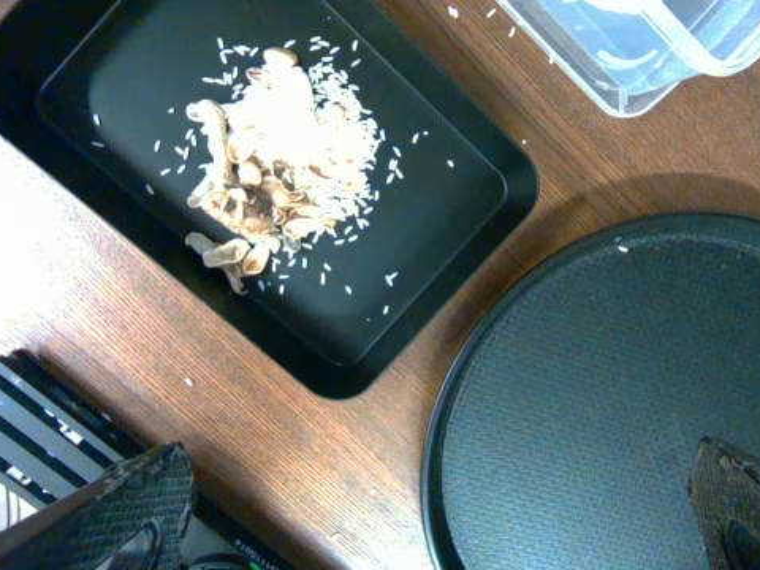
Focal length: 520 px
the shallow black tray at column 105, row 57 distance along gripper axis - 0.262 metres.
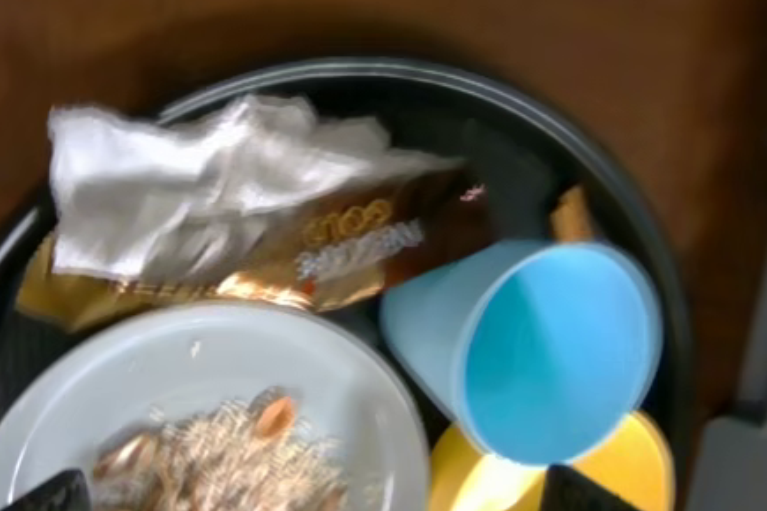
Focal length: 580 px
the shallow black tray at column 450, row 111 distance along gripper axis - 0.182 metres.
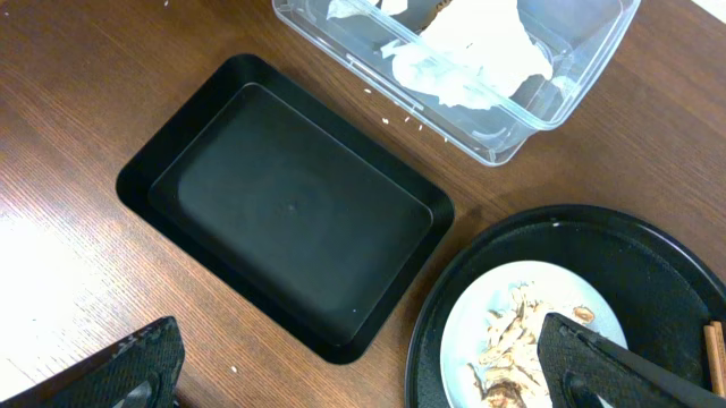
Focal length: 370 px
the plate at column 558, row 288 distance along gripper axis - 0.227 metres.
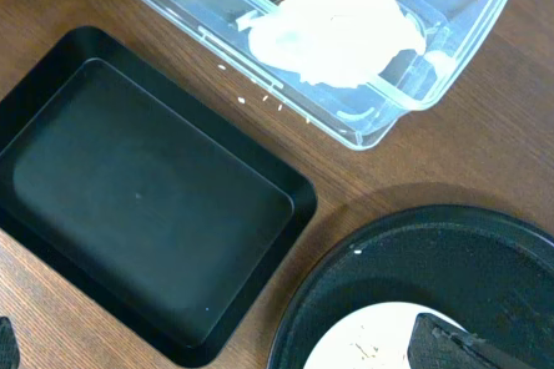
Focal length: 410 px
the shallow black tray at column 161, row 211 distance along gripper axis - 0.258 metres.
